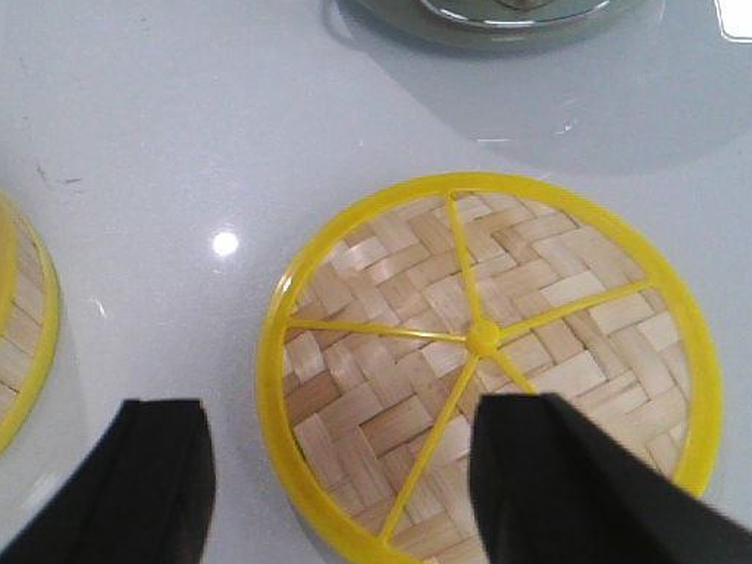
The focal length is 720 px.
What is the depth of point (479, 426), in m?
0.107
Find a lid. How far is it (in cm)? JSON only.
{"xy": [460, 287], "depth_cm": 35.7}
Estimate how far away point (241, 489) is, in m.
0.356
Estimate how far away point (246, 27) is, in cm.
50.0
